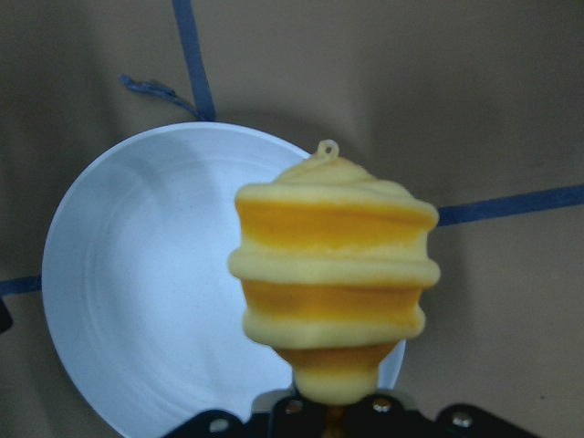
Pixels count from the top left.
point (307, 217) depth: 4 inches
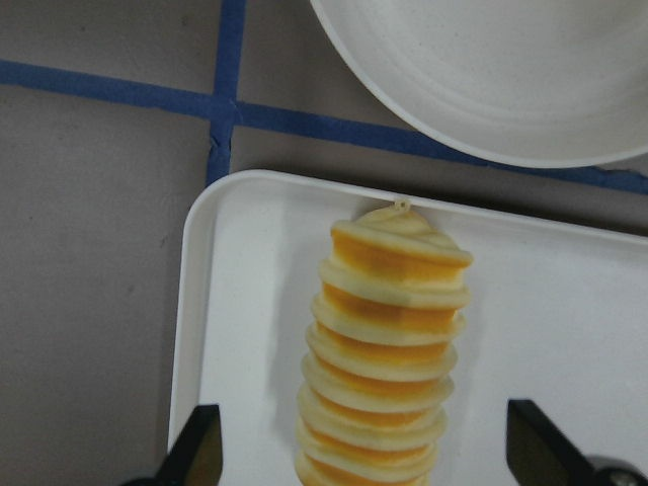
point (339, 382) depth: 8 inches
